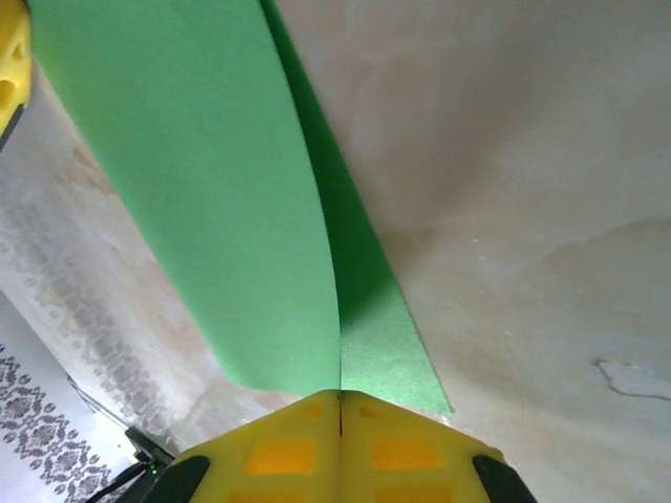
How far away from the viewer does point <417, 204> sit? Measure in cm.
approximately 7.5 cm
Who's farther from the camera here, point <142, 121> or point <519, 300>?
point <142, 121>
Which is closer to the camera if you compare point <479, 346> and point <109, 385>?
point <479, 346>
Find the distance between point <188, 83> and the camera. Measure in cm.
approximately 9.2 cm
